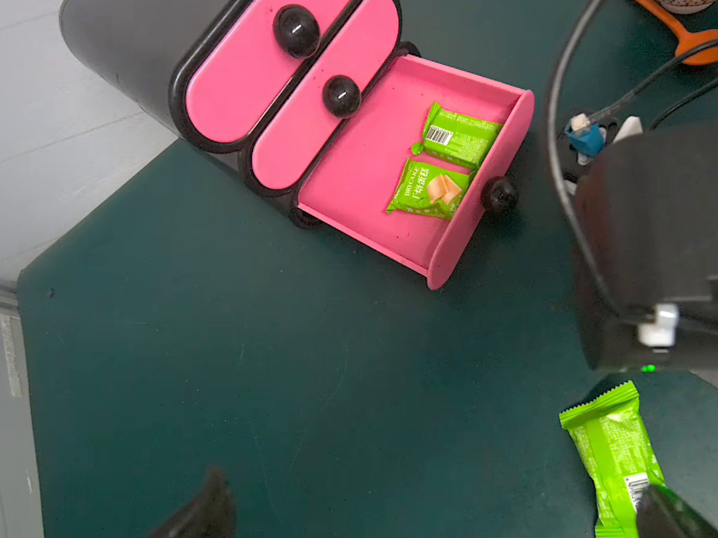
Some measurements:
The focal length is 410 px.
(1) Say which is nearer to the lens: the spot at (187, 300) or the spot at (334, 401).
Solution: the spot at (334, 401)
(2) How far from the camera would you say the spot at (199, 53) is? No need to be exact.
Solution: roughly 27 cm
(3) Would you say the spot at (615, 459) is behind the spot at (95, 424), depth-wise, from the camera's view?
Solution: nope
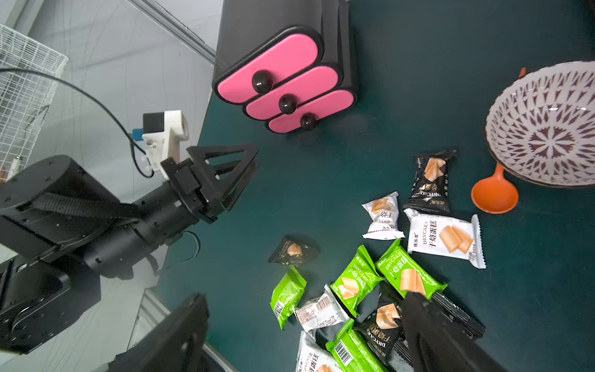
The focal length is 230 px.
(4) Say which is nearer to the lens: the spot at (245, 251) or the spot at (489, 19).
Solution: the spot at (489, 19)
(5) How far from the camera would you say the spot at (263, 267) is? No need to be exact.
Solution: roughly 43 cm
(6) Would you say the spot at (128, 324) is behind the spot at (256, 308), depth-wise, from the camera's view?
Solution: yep
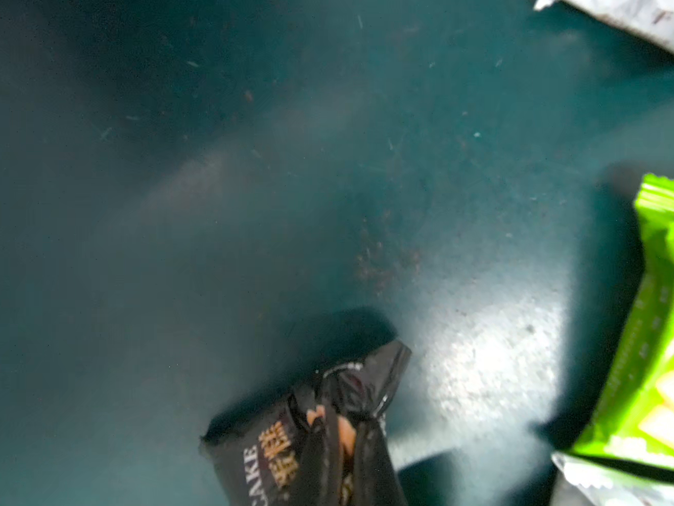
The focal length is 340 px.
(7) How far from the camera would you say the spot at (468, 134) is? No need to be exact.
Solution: roughly 10 cm
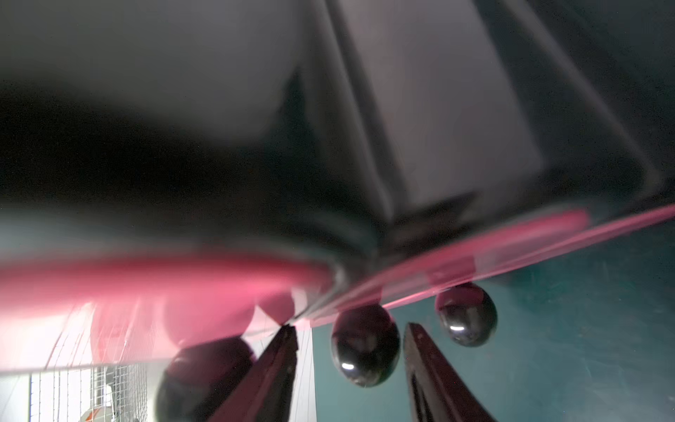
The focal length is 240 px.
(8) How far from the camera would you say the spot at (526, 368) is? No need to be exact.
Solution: roughly 13 cm
